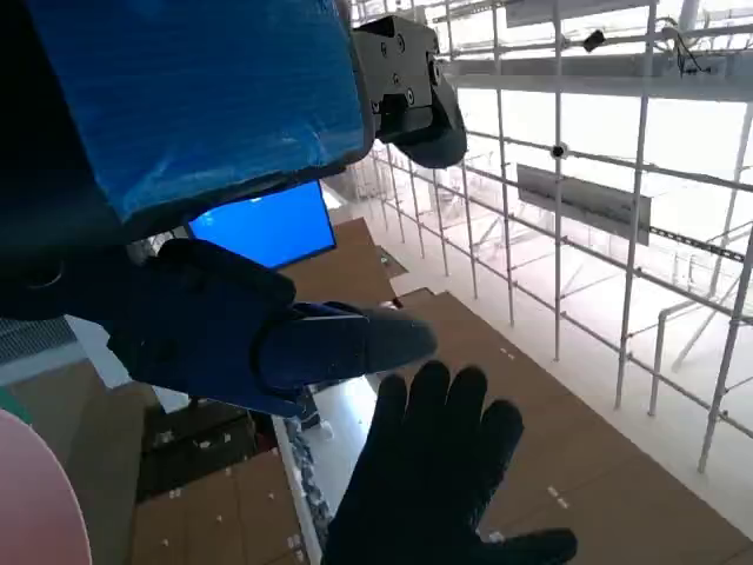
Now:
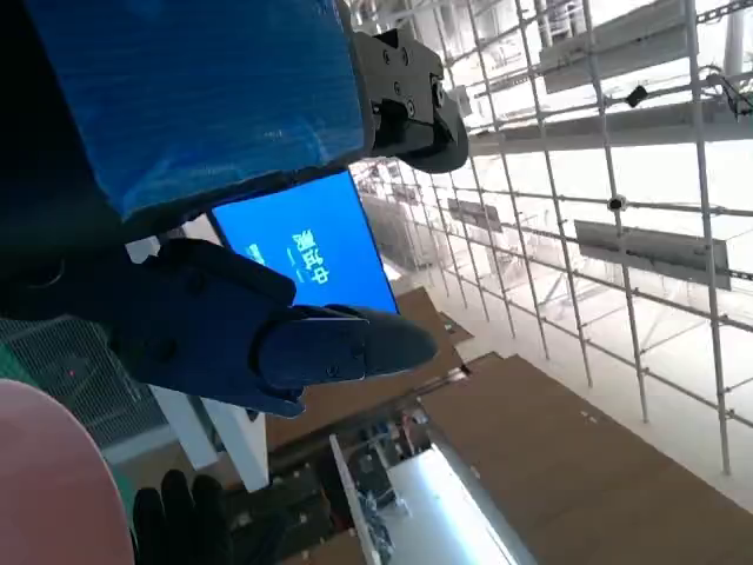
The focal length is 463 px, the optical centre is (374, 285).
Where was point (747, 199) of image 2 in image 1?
[676, 160]
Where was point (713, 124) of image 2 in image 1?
[660, 79]
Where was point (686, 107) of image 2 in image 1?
[638, 59]
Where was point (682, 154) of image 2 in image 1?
[627, 108]
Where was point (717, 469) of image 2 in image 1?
[610, 404]
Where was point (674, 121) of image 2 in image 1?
[625, 72]
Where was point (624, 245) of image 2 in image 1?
[560, 193]
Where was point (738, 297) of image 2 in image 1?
[653, 252]
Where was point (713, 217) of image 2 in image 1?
[644, 173]
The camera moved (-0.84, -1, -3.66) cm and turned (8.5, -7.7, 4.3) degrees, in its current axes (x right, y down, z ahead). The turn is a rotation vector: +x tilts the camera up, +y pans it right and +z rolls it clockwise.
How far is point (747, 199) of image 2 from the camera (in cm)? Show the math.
In image 1: (676, 160)
Lens distortion: small
Corrected for the turn = (676, 160) rotated by (-8.5, 7.7, -4.3) degrees = (752, 197)
Parallax in x = 752 - 747 = 5 px, too small to triangulate
Depth ≈ 219.8 cm
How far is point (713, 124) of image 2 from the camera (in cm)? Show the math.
In image 1: (660, 79)
Lens distortion: small
Corrected for the turn = (660, 79) rotated by (-8.5, 7.7, -4.3) degrees = (718, 118)
Parallax in y = 118 - 124 = -6 px, too small to triangulate
Depth ≈ 212.9 cm
